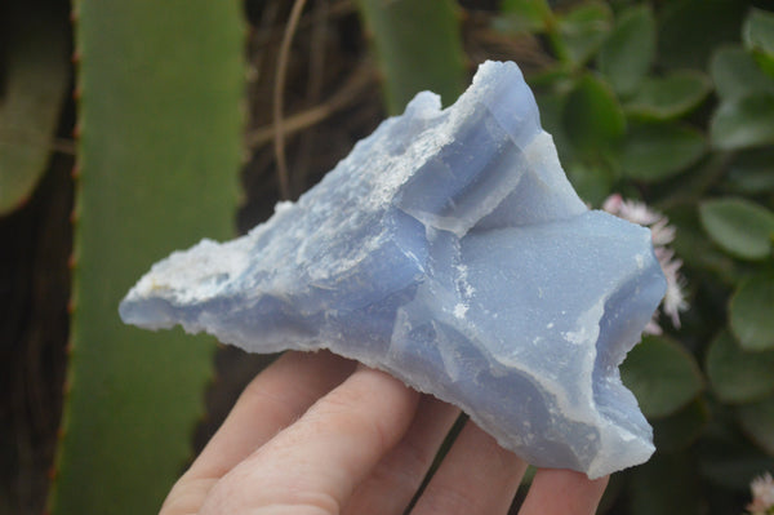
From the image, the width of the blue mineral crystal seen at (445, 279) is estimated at 8.5 cm.
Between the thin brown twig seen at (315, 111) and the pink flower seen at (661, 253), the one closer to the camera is the pink flower.
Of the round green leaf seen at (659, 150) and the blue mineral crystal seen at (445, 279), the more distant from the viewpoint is the round green leaf.
